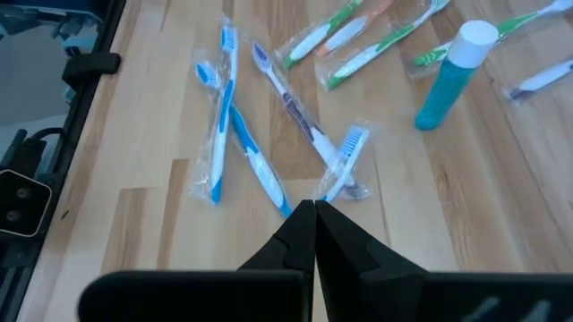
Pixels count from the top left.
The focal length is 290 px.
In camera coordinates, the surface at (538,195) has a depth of 222 mm.
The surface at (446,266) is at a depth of 205 mm.
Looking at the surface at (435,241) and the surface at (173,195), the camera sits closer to the surface at (435,241).
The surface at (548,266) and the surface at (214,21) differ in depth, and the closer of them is the surface at (548,266).
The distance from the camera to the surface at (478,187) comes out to 229 mm.
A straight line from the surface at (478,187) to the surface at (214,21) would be 323 mm long.
